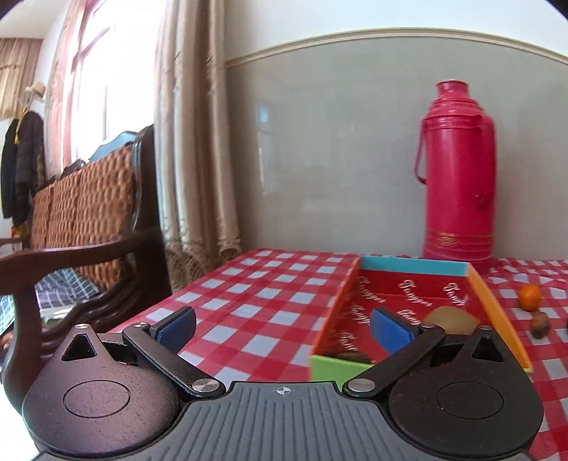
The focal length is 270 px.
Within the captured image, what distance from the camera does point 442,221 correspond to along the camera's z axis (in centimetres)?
39.9

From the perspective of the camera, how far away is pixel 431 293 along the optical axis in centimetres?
33.2

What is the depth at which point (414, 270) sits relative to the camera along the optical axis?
338mm

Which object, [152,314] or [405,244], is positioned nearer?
[152,314]

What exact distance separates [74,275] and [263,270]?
78.8 centimetres

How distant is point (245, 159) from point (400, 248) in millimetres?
450

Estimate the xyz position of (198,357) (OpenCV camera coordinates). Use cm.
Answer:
(-8.8, 11.7, 24.7)

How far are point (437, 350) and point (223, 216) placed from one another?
0.61 metres

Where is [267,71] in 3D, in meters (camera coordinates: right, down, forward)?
(-0.045, -0.457, 0.589)

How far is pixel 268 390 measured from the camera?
5.9 centimetres

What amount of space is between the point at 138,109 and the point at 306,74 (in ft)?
2.56

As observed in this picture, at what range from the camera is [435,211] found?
1.353ft

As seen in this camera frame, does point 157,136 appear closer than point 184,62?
No

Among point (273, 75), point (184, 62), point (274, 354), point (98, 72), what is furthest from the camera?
point (98, 72)

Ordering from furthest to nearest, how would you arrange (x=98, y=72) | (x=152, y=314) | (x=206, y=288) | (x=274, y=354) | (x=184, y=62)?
(x=98, y=72)
(x=184, y=62)
(x=206, y=288)
(x=152, y=314)
(x=274, y=354)

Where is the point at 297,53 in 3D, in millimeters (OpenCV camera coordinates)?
(33, -490, 546)

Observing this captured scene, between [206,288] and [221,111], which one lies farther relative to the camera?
[221,111]

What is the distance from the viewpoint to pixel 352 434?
0.04 m

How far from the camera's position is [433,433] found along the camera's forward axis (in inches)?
1.51

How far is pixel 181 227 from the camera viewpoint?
1.977 feet

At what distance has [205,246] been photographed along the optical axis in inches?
25.34

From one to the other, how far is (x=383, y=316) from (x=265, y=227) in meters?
0.59

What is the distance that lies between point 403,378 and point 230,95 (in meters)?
0.77
